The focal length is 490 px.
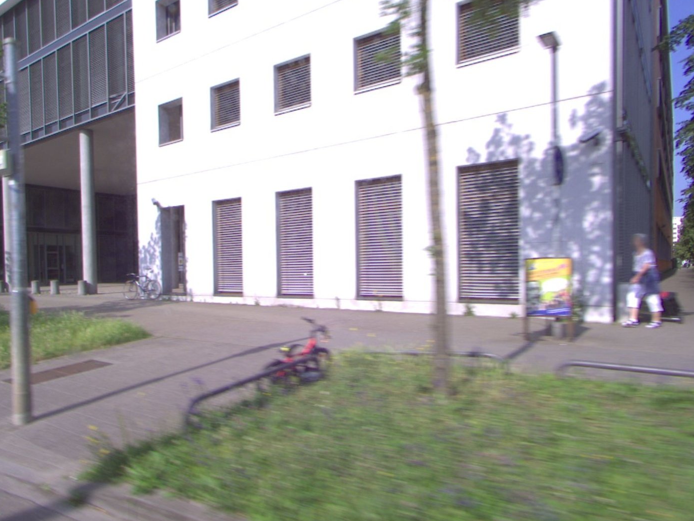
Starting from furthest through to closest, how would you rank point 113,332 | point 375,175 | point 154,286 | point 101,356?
point 154,286 → point 375,175 → point 113,332 → point 101,356

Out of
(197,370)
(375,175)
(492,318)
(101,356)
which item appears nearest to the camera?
(197,370)

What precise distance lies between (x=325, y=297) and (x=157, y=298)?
7.41 m

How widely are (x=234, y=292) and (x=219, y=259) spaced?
3.92 feet

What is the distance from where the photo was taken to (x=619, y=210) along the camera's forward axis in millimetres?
10452

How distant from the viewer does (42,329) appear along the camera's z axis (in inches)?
357

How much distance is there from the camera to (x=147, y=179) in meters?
17.5

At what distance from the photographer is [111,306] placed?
14.9 metres

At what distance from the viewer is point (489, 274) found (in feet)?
37.7

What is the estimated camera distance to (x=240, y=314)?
12.5 m

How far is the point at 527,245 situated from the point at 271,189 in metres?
7.25

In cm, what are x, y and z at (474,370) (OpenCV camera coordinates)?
(141, 118, 551)

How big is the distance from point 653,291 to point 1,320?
510 inches

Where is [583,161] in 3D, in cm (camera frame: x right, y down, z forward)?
(453, -183, 982)

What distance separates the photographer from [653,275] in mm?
8871

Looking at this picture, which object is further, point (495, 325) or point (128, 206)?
point (128, 206)

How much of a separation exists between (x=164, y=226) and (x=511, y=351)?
13.5 meters

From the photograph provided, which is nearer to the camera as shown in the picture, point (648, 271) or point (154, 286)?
point (648, 271)

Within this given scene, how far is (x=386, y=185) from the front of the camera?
1252 cm

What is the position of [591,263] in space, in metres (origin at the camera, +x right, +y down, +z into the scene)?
(4.67, 0.06, 9.72)

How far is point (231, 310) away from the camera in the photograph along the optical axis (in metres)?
13.5

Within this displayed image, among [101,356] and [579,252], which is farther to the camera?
[579,252]

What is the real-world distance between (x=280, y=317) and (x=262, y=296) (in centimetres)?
266
